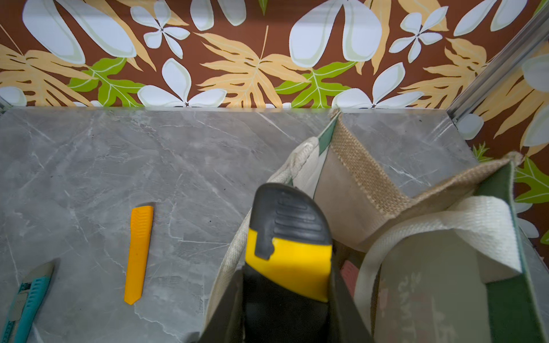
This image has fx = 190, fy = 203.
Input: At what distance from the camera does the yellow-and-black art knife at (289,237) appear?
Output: 3.1 in
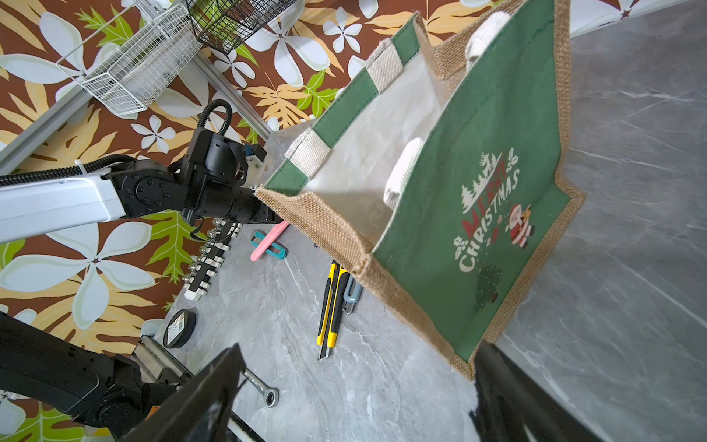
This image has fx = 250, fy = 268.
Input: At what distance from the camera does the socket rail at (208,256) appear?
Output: 26.9 in
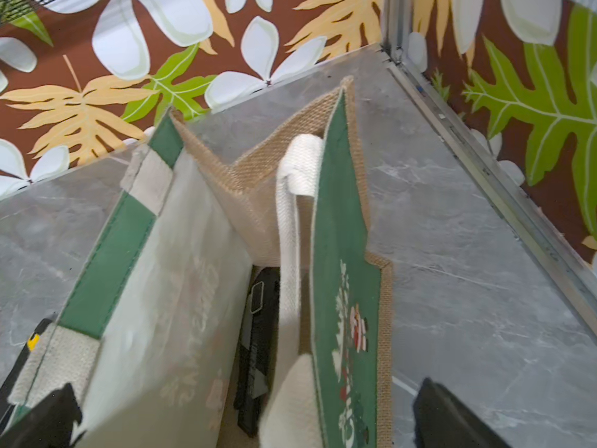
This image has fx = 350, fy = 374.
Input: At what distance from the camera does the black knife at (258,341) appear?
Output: 14.5 in
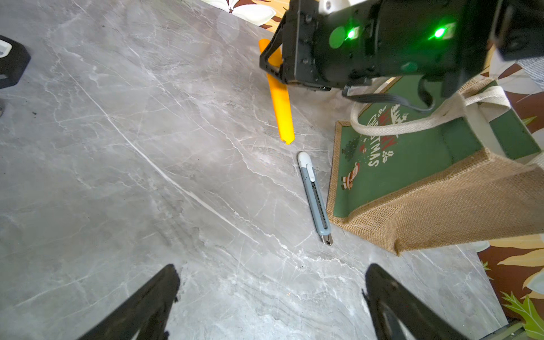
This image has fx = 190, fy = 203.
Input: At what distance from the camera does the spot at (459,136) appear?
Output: 7.7 in
